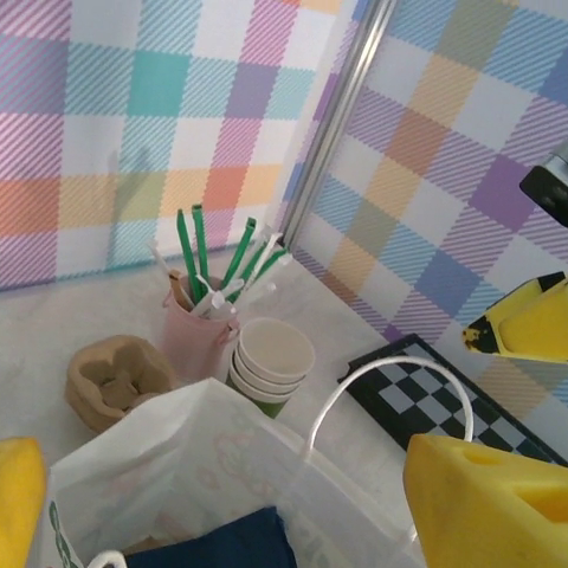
axial distance tip to the blue cloth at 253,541: 14 centimeters
TCP correction for the blue cloth: right 2 centimeters and down 22 centimeters
left or right from the fingertips to the bag at 195,460: left
the bag at 195,460 forward separation from the fingertips along the approach axis: 18 centimeters
